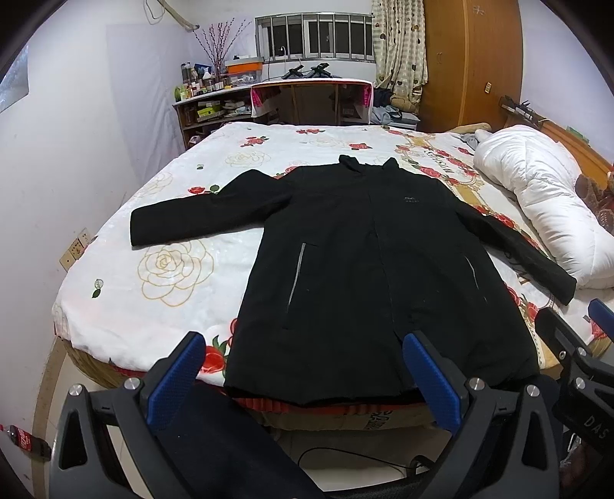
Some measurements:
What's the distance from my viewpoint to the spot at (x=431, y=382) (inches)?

3.0 inches

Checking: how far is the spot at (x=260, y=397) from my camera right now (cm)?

26.0 centimeters

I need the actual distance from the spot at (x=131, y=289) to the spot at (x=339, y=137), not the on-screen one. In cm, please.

113.0 centimeters

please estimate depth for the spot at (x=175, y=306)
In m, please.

0.392 meters

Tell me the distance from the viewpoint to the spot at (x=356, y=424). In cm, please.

31.9 centimeters

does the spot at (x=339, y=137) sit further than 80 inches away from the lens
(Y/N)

N

